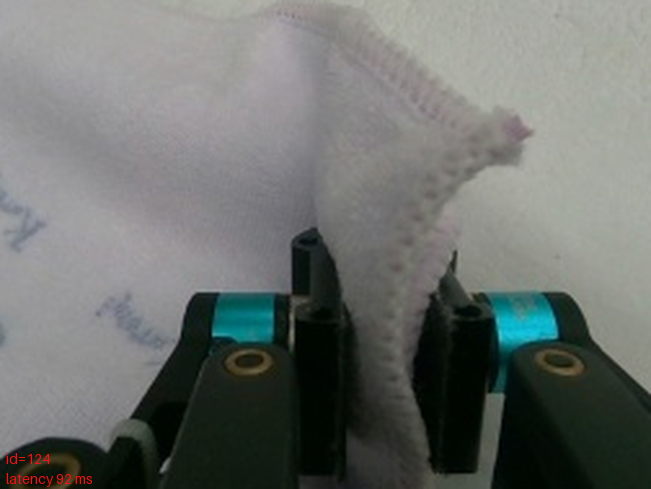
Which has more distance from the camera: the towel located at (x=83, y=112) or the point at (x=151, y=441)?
towel located at (x=83, y=112)
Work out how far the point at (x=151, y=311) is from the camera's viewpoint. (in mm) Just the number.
114
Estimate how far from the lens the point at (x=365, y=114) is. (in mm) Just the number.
101
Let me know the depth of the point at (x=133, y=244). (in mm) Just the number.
126
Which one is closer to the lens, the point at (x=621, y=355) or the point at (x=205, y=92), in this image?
point at (x=621, y=355)
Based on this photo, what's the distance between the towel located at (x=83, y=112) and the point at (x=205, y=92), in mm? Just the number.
36
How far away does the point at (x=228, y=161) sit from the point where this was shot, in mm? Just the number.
119
